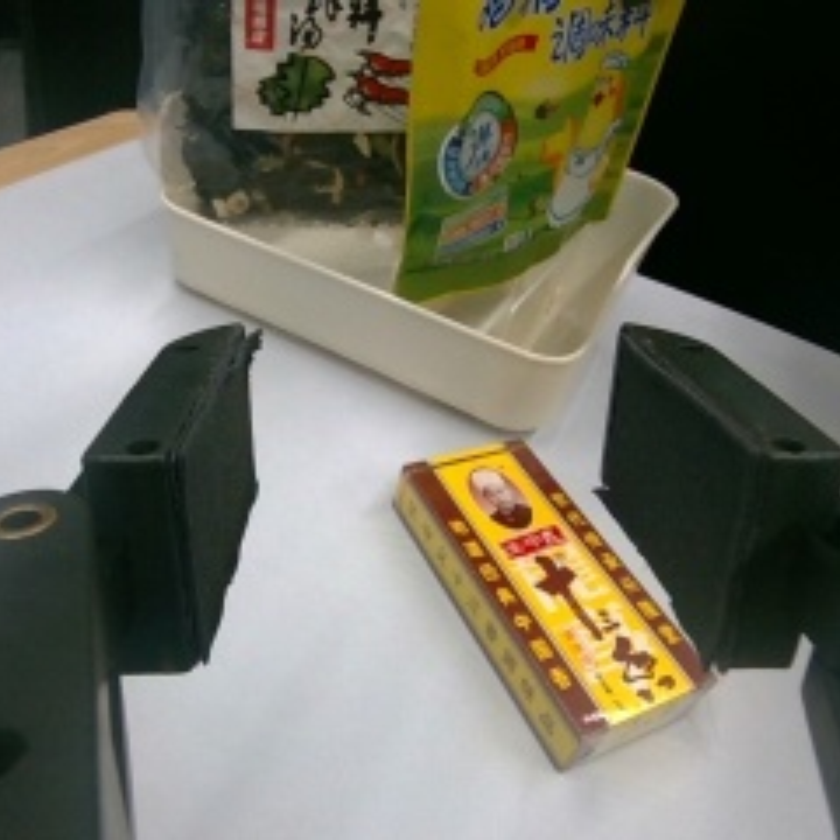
Operator: Let me know the length of the seasoning box at (593, 656). Tell me briefly.
Robot: around 12.0 cm
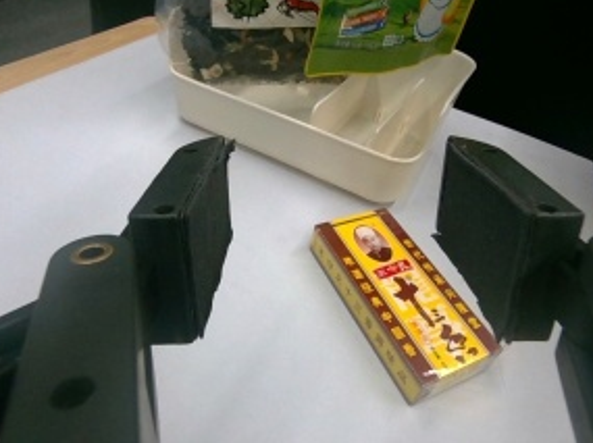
Operator: Let me know the length of the box at (431, 340). Tell me briefly.
Robot: around 12.0 cm
